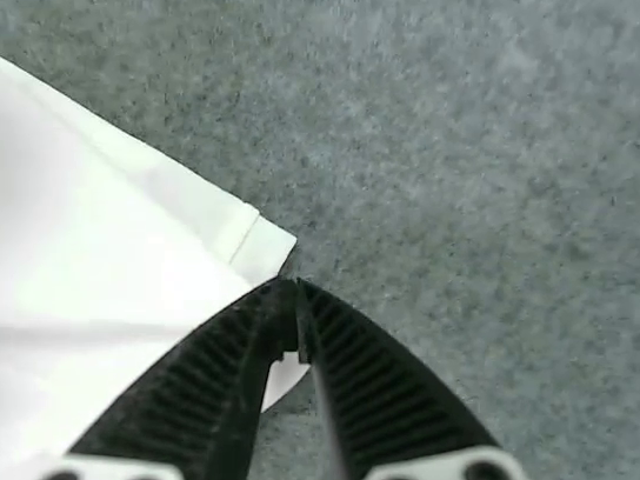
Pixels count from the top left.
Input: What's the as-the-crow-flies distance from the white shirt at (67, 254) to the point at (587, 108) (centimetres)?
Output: 22.9 cm
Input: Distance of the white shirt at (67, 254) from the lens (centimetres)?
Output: 20.7 cm
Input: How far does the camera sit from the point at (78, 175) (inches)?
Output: 8.1 in
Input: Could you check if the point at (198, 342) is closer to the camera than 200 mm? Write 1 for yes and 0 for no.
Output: 1
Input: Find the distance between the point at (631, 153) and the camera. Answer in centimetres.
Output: 24.4 cm
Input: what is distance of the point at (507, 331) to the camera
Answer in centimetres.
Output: 24.1 cm
